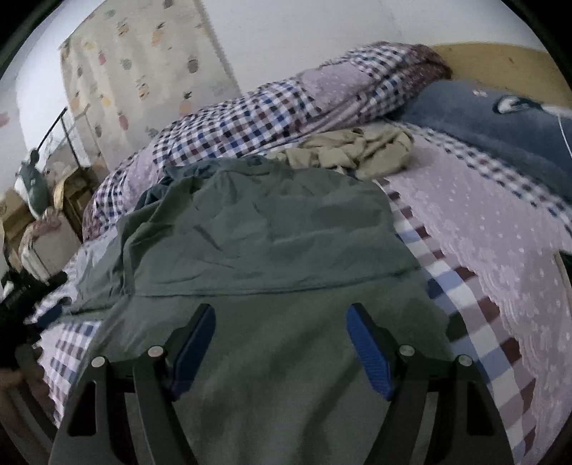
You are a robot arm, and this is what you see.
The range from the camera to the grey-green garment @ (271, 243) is 26 cm.
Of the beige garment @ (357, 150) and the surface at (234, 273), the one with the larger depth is the beige garment @ (357, 150).
